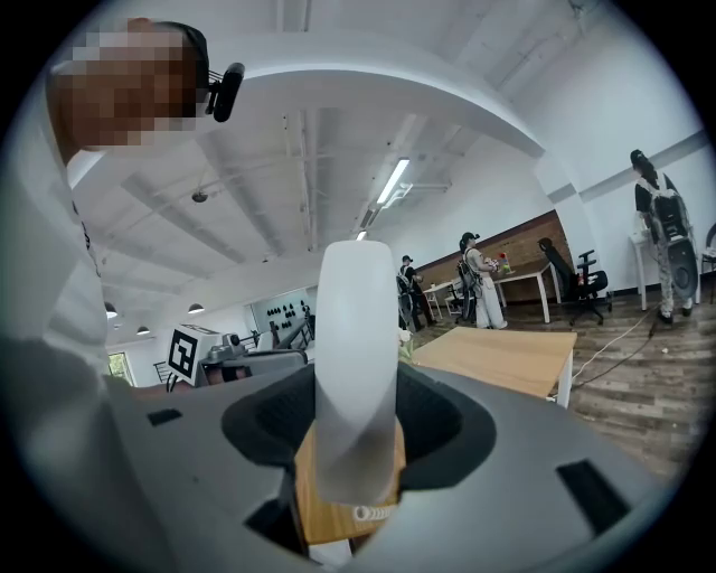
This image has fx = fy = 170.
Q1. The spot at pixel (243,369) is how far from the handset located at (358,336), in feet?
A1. 0.6

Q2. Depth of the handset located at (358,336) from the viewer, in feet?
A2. 0.3

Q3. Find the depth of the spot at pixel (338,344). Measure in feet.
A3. 0.3

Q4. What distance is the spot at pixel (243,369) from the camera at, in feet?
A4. 0.6

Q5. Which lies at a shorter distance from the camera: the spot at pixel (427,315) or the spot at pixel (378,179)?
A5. spot at pixel (378,179)

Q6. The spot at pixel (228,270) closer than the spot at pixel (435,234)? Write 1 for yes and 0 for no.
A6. 0

